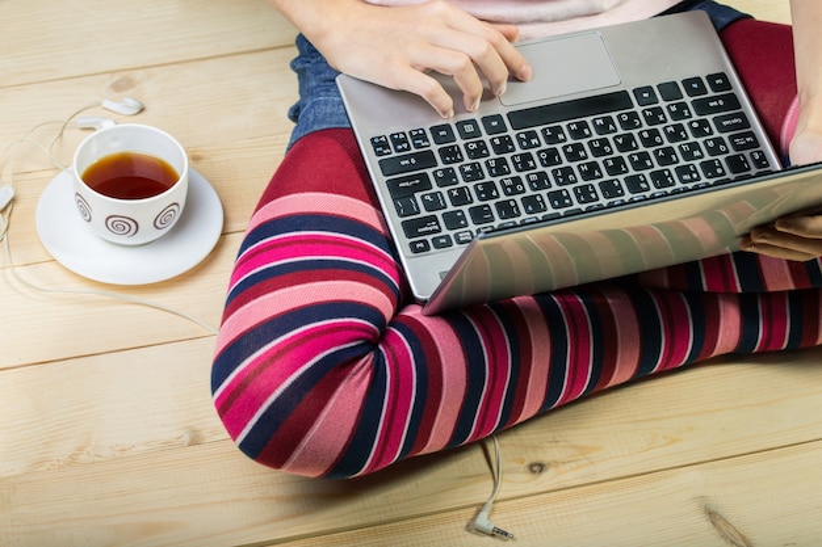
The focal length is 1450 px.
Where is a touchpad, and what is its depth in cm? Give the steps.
Location: (563, 68)
Opposite edges: (500, 97), (608, 54)
Span in the image = √((608 − 500)² + (97 − 54)²) = 116 px
True span ≈ 8.7 cm
Depth = focal length × true span ÷ span in the image = 1450 × 8.7 ÷ 116 = 108.7 cm
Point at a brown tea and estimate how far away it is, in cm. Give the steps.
Location: (130, 176)
Opposite edges: (83, 176), (179, 176)
Span in the image = 179 − 83 = 96 px
True span ≈ 7.5 cm
Depth = focal length × true span ÷ span in the image = 1450 × 7.5 ÷ 96 = 113.3 cm
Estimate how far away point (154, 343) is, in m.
1.161
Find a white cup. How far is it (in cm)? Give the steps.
Location: (118, 192)
Opposite edges: (126, 123), (133, 244)
Span in the image = √((133 − 126)² + (244 − 123)²) = 121 px
True span ≈ 9.4 cm
Depth = focal length × true span ÷ span in the image = 1450 × 9.4 ÷ 121 = 112.6 cm
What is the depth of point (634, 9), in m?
1.143
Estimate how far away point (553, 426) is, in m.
1.157
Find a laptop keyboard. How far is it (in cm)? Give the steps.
Location: (563, 160)
Opposite edges: (390, 192), (749, 125)
Span in the image = √((749 − 390)² + (192 − 125)²) = 365 px
True span ≈ 26.4 cm
Depth = focal length × true span ÷ span in the image = 1450 × 26.4 ÷ 365 = 104.9 cm
